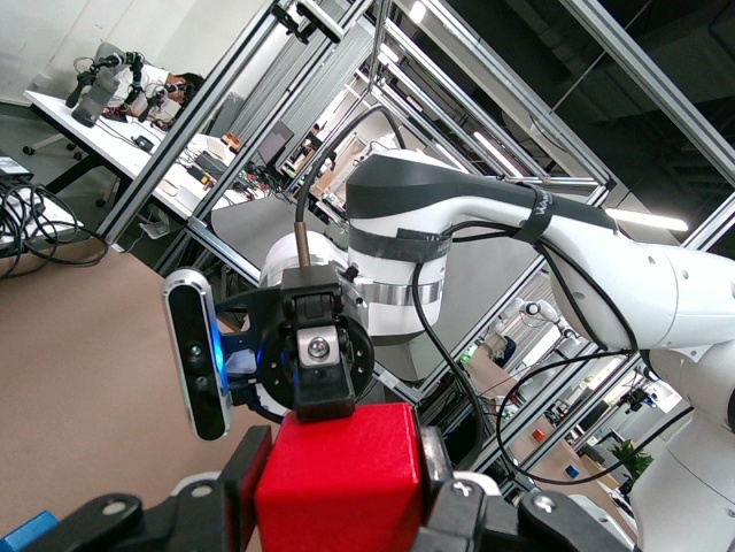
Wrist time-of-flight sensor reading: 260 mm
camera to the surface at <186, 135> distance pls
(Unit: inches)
~41.1 inches

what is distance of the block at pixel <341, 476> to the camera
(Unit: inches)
~4.9 inches

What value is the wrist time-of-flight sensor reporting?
The wrist time-of-flight sensor is reporting 260 mm.

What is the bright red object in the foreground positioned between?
It is between the black jaws of the gripper.

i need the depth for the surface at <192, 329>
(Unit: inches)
~9.4 inches

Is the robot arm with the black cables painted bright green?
No, it's mostly white.

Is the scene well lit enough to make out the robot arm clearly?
Yes, the scene is well lit and the robot arm is clearly visible.

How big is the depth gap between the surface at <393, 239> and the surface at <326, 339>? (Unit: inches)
~9.2 inches

